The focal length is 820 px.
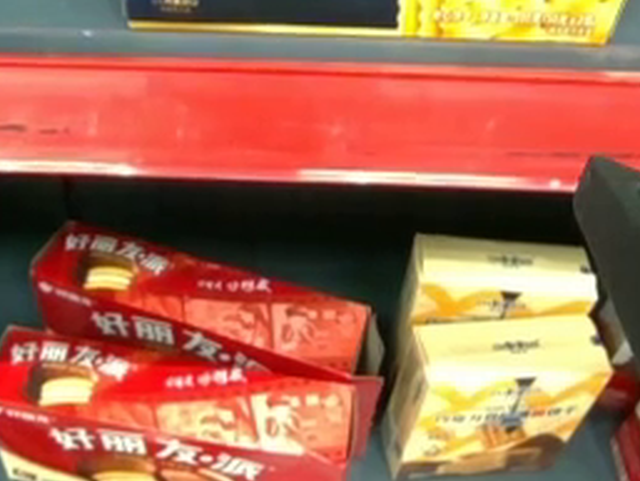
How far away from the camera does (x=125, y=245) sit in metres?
0.585

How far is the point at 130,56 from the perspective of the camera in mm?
264

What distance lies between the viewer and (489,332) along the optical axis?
54.7 cm

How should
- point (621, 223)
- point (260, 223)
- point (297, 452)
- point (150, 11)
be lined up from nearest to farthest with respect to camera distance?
1. point (621, 223)
2. point (150, 11)
3. point (297, 452)
4. point (260, 223)

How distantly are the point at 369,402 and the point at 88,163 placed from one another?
0.328 m

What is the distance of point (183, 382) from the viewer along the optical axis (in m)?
0.526

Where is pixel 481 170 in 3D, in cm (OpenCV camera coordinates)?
(5.5, -2.5, 29.0)

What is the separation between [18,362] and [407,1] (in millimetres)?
386

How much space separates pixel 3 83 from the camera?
0.261 meters

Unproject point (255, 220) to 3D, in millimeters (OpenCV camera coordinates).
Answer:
(-60, -18, 727)

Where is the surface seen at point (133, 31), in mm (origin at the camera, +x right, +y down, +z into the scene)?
(-63, -71, 265)

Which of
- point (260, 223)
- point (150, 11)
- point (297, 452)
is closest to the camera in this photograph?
point (150, 11)

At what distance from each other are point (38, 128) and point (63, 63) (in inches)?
1.00

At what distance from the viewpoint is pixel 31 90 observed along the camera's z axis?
10.34 inches

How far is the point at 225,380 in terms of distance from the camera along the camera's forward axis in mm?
529

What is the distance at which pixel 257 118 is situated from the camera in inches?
10.77

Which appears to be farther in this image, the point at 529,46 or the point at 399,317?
the point at 399,317

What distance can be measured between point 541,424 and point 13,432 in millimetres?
355

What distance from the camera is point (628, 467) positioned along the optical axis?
609mm

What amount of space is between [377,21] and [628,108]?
0.089 m

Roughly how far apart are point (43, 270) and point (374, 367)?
0.243m

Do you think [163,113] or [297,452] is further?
[297,452]

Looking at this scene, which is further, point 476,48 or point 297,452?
point 297,452
